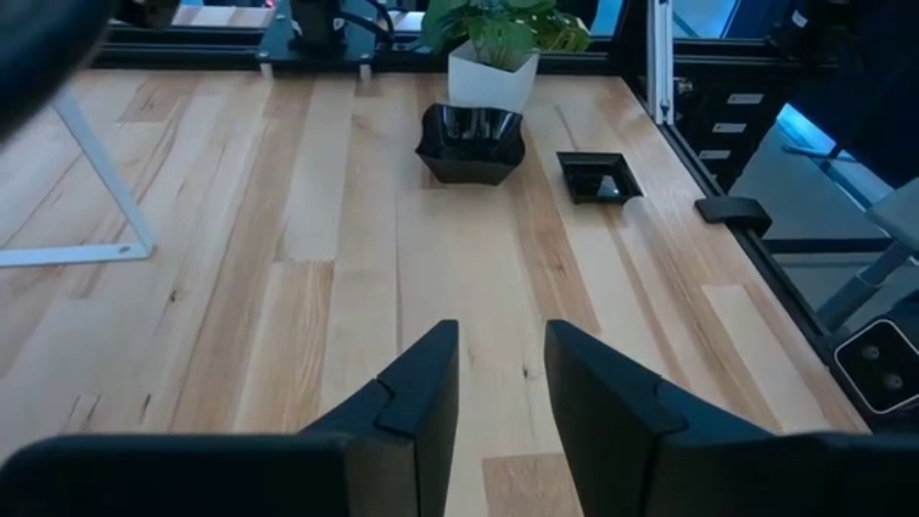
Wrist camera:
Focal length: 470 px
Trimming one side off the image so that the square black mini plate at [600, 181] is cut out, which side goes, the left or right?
right

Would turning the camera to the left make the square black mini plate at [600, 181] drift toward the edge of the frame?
yes

